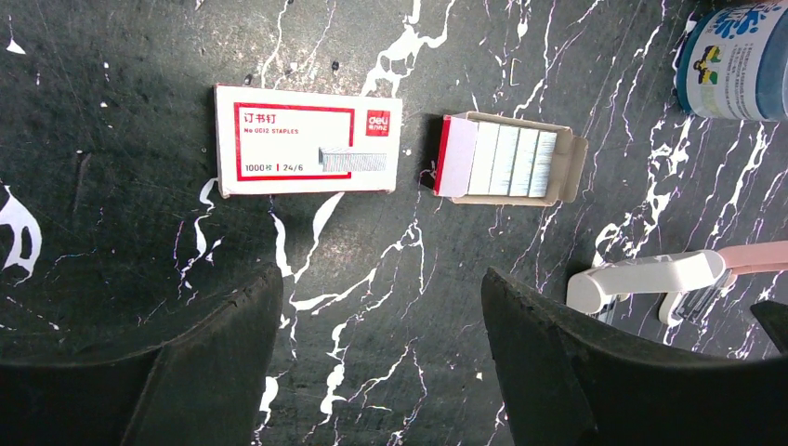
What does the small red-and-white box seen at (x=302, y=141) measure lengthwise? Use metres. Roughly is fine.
I'd guess 0.07 metres.
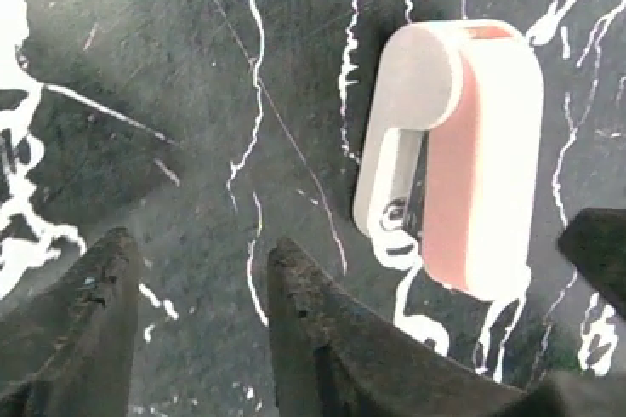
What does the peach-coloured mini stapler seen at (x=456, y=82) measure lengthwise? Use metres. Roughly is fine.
I'd guess 0.06 metres.
